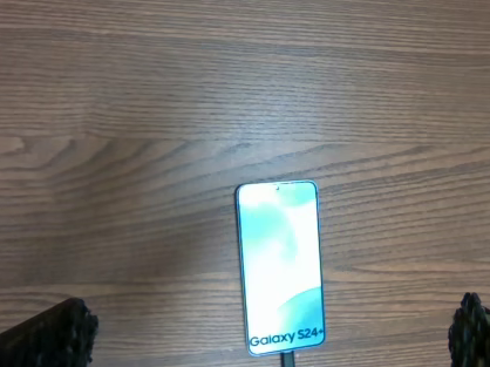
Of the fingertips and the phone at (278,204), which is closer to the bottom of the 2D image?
the fingertips
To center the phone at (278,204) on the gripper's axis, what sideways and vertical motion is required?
0.1 centimeters right, then 9.6 centimeters down
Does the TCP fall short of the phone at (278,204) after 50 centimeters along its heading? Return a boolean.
false
